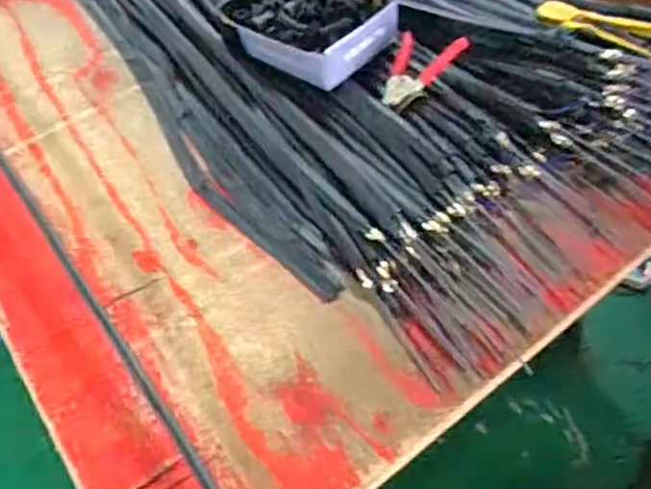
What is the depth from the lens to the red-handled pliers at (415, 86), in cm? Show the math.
Opposite edges: (390, 108), (463, 36)
True size across the view ~ 15.7 cm
Apparent size = sqrt((463 - 390)**2 + (108 - 36)**2) = 103 px
Focal length ~ 670 px
Distance = focal length * true size / apparent size = 670 * 15.7 / 103 = 102.1 cm
